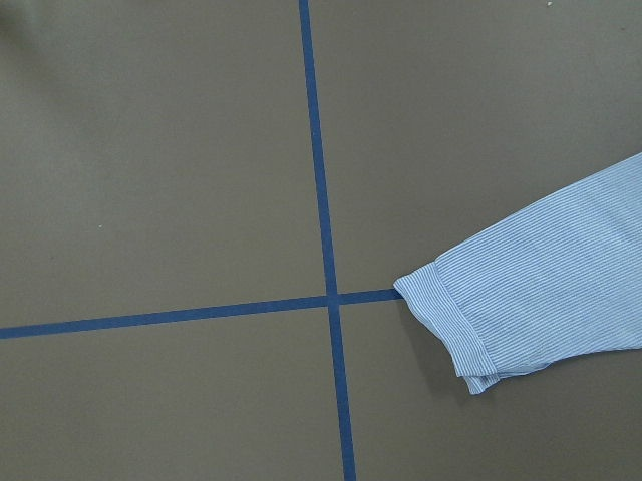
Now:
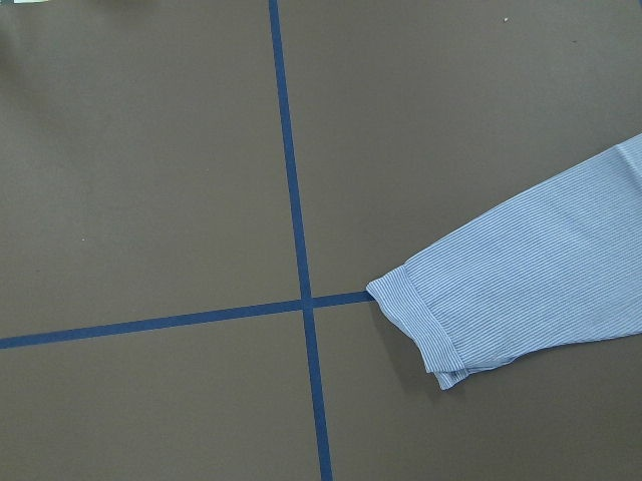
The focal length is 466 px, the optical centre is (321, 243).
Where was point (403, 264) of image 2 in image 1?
[434, 260]
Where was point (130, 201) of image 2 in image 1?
[149, 188]
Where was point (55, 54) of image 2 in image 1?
[72, 30]
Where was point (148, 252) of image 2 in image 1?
[168, 241]
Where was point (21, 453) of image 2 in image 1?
[35, 445]
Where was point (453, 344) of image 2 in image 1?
[485, 347]
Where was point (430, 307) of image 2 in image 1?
[462, 307]
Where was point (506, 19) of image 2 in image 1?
[549, 3]
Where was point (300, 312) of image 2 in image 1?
[325, 308]
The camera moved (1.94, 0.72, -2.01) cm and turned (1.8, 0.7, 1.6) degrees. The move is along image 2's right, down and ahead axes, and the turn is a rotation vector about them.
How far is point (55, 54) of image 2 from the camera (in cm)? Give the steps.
Match in image 1: (72, 30)
Lens distortion: small
Corrected for the turn = (72, 30) rotated by (-1.8, -0.7, -1.6) degrees = (62, 53)
Shift in x = 62 - 55 = 7 px, too small to triangulate
Depth by eye ≈ 52.7 cm
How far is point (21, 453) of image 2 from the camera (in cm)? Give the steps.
Match in image 1: (35, 445)
Lens distortion: small
Corrected for the turn = (35, 445) rotated by (-1.8, -0.7, -1.6) degrees = (29, 472)
Shift in y = 472 - 453 = 19 px
Pixels from centre = 472 - 243 = 229 px
Depth = (focal length * move down - pixels from centre * move ahead) / shift = (466 * 0.72 - 229 * (-2.01)) / 19 = (335.52 - (-460.29)) / 19 = 795.81 / 19 = 41.9 cm
